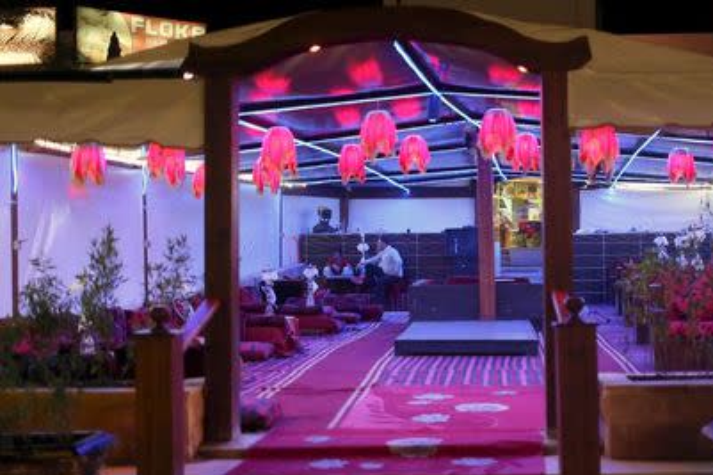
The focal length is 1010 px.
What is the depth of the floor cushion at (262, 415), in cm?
721.9
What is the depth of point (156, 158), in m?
10.797
